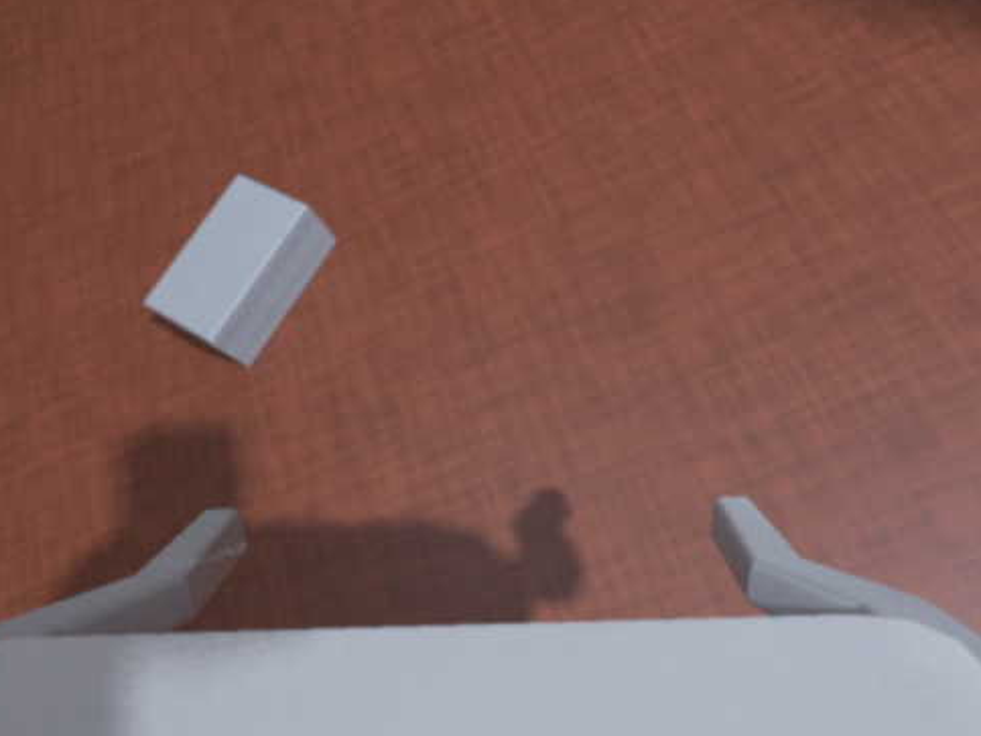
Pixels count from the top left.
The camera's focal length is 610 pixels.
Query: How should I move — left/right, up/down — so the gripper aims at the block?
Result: Left 9.8 centimeters, up 4.0 centimeters
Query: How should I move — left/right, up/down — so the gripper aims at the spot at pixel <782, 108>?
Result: Right 11.7 centimeters, up 9.9 centimeters
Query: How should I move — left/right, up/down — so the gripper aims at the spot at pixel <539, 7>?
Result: Right 2.1 centimeters, up 14.7 centimeters
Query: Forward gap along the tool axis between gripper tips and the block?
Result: About 12.8 centimeters
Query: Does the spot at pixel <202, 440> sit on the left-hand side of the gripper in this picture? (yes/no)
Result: Yes
